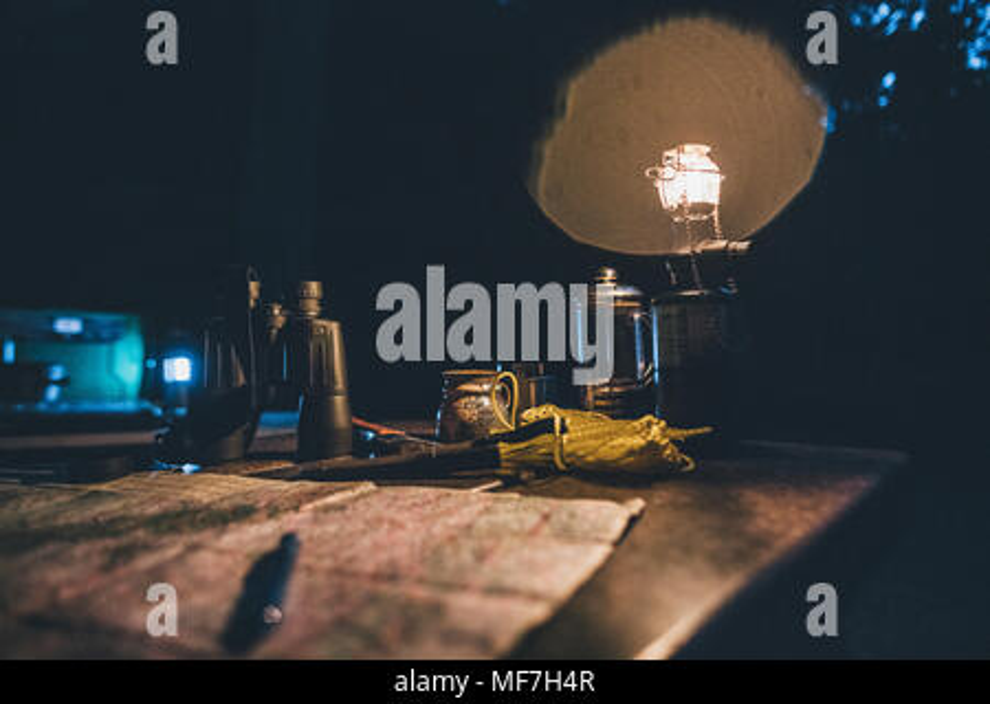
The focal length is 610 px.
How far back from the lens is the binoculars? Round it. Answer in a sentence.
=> I'd say 62 centimeters.
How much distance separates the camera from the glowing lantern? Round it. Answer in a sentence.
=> The depth is 67 centimeters.
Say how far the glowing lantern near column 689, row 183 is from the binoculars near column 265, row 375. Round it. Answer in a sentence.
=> The distance is about 50 centimeters.
